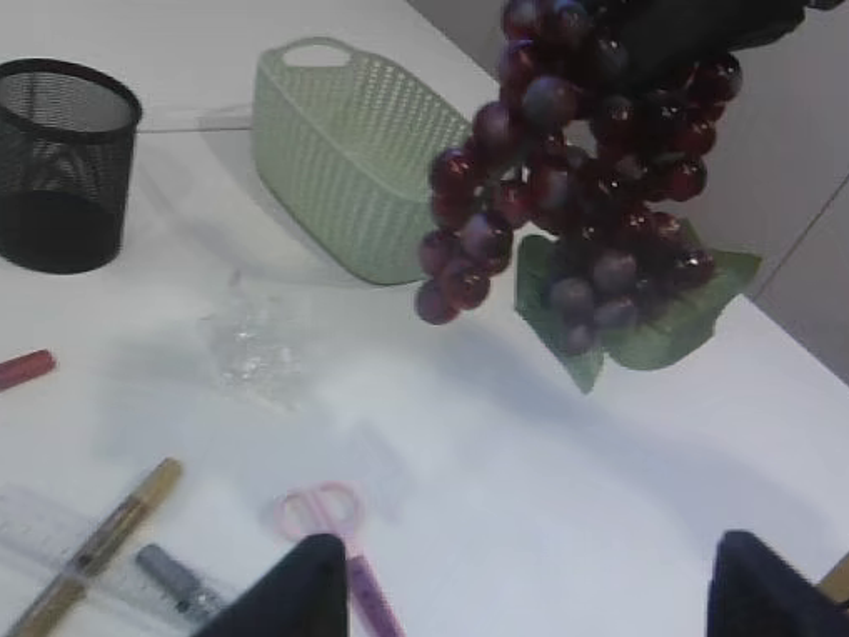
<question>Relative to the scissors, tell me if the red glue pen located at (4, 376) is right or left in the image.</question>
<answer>Left</answer>
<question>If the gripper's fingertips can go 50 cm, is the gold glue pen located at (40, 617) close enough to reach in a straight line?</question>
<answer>Yes</answer>
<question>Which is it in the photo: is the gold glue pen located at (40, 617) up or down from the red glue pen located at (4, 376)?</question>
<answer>Down</answer>
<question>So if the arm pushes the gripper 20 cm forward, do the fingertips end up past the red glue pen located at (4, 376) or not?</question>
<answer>No</answer>
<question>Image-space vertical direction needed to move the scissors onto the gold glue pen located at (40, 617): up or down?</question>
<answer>Down</answer>
